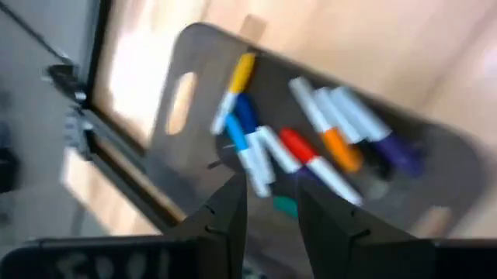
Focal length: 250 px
Q1. Relative to my gripper, is the grey tray near (435, 147) on the left or the right?
A1. Right

Q2. What distance separates the grey tray near (435, 147) from the camera? [cm]
A2. 18.4 centimeters

